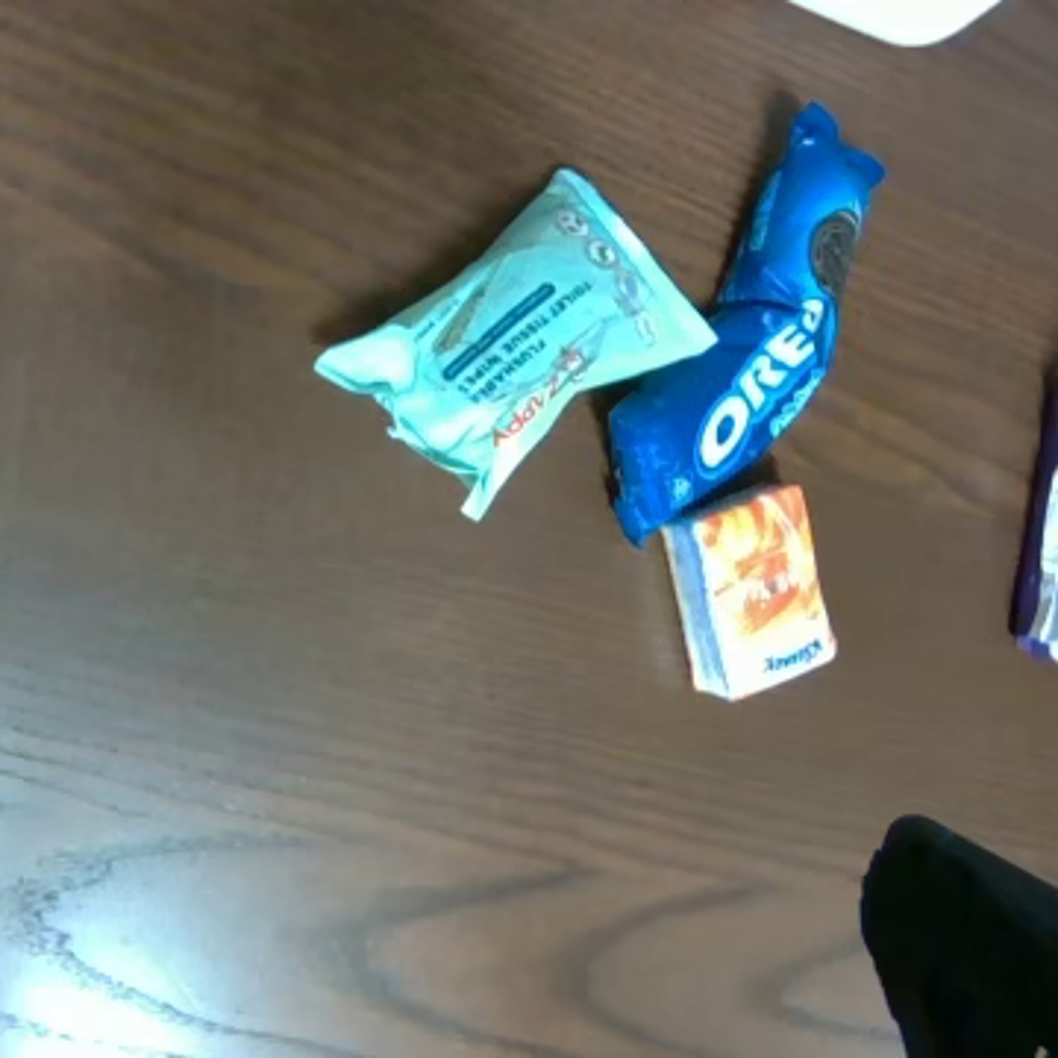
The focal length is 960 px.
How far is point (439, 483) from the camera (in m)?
0.355
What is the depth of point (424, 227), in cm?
34.9
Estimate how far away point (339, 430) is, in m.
0.343
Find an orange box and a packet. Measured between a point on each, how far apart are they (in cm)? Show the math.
Orange box: pixel (742, 556), depth ≈ 36.1 cm
Packet: pixel (565, 312), depth ≈ 31.9 cm
Gap in the image plane ≈ 11.1 cm
Depth gap = 36.1 − 31.9 = 4.2 cm
Distance = √(gap in the image plane² + depth gap²) = √(11.1² + 4.2²) = 11.9 cm
